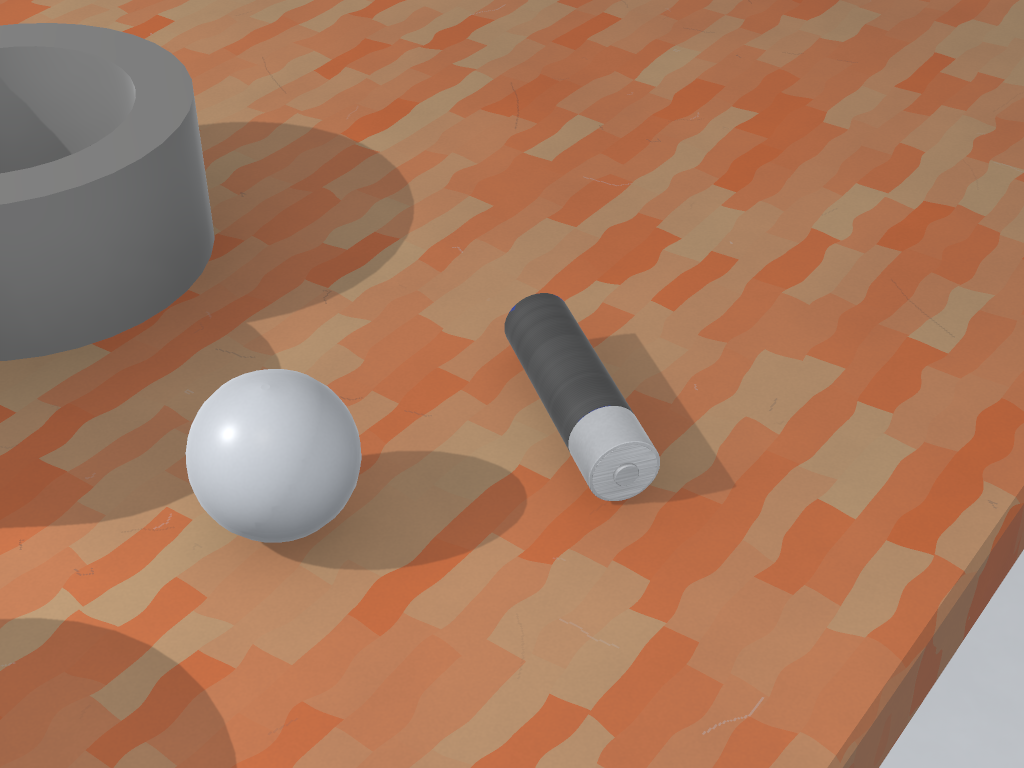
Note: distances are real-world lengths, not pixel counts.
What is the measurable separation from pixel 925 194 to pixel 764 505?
0.159 m

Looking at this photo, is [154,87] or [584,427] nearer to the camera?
[584,427]

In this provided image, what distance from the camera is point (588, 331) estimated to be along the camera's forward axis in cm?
42.8

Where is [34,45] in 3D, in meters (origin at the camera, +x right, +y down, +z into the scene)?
(-0.142, -0.101, 0.462)

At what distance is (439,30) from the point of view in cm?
57.9

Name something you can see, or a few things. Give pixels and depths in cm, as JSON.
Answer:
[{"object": "battery", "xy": [581, 398], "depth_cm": 37.7}]

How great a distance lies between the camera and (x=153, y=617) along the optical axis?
344mm

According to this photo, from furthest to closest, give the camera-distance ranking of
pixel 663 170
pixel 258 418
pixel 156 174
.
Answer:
1. pixel 663 170
2. pixel 156 174
3. pixel 258 418

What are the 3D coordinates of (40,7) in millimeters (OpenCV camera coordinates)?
(-181, -145, 597)

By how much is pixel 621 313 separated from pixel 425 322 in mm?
55

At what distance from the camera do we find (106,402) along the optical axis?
405 millimetres

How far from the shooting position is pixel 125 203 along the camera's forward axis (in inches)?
16.16

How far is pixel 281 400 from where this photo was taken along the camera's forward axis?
342mm

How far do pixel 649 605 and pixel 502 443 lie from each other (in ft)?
0.214

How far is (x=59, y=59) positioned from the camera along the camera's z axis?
1.521ft

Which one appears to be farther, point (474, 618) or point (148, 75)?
point (148, 75)

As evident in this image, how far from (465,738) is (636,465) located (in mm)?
83

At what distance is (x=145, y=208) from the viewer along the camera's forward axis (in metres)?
0.417
